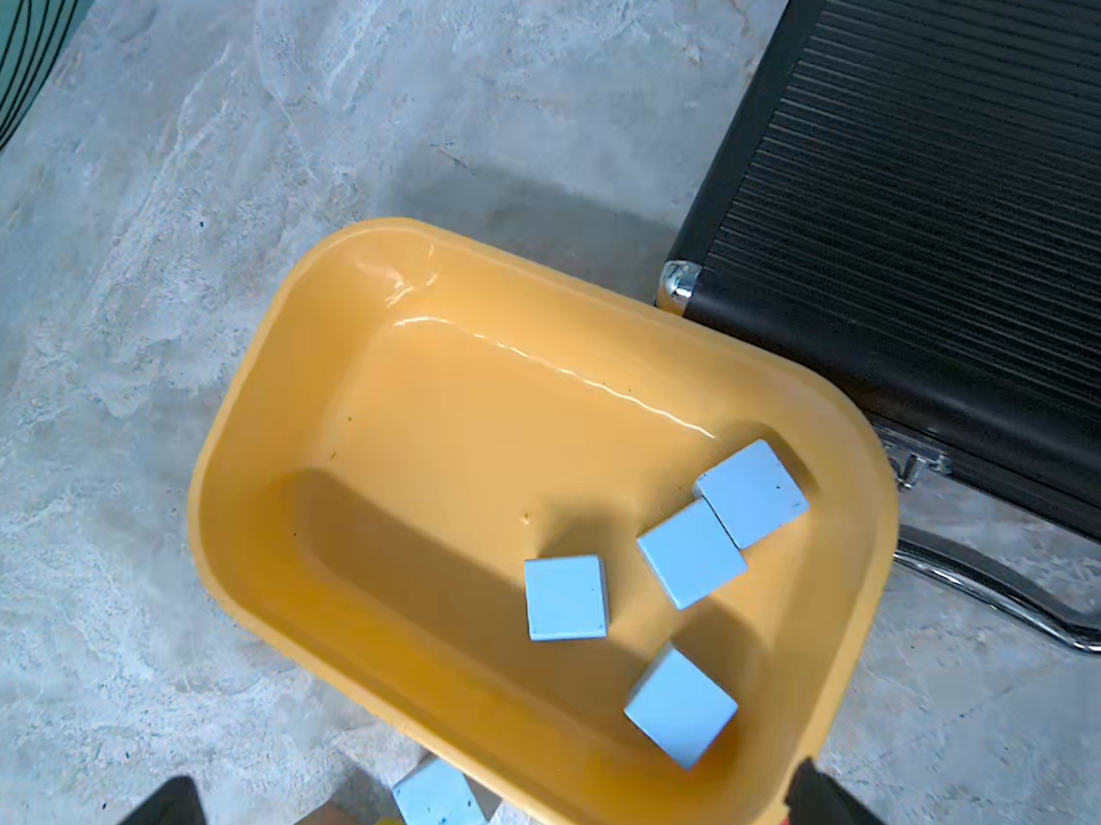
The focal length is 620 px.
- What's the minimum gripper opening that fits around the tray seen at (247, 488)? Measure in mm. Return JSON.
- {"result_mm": 163}
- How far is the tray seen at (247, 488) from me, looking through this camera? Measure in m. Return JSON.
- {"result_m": 0.275}
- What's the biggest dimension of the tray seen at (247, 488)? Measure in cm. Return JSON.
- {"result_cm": 24.4}
